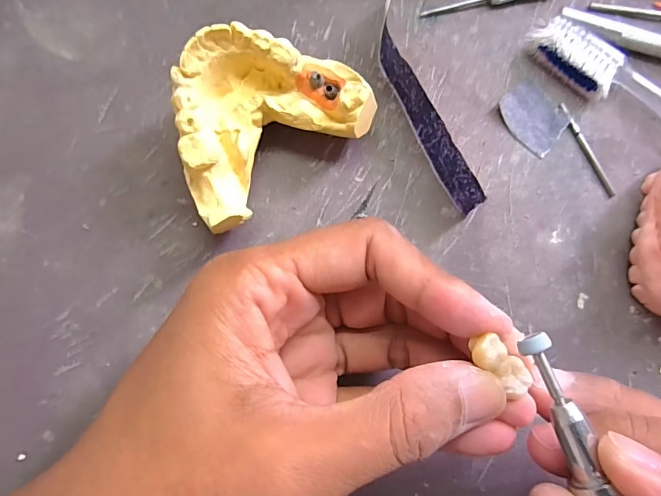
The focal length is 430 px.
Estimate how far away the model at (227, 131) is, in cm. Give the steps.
Endpoints: (196, 209), (368, 83)
True span: about 7.6 cm
Apparent span = sqrt((368 - 196)^2 + (209 - 83)^2) = 213 px
Depth = focal length * true span / apparent span = 430 * 7.6 / 213 = 15.3 cm
